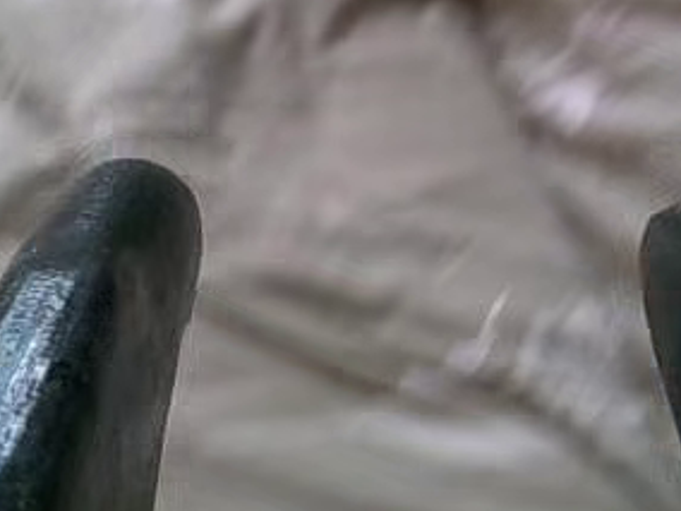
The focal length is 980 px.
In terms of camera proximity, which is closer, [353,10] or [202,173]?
[202,173]

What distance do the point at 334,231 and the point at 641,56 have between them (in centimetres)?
14.6

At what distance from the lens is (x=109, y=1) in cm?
50.2

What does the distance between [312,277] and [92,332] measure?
0.33m

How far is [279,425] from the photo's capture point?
14.02 inches

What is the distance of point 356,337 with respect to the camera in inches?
15.09

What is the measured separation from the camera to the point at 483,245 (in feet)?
1.37

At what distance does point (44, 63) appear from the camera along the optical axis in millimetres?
465

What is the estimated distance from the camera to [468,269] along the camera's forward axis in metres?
0.41

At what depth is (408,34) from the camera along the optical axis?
51.2 cm

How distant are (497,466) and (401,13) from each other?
0.886ft

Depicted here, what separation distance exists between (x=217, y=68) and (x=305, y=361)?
17.2 cm

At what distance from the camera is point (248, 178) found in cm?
43.4

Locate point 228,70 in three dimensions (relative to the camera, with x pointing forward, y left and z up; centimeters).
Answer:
(47.5, 5.5, 9.2)

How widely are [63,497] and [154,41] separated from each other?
44.4 centimetres

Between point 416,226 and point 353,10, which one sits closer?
point 416,226

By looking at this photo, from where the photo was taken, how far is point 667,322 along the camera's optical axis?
3.95 inches

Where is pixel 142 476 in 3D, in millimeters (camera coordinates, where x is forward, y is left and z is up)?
(82, 16, -18)

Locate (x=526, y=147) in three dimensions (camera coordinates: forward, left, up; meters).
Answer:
(0.452, -0.087, 0.051)
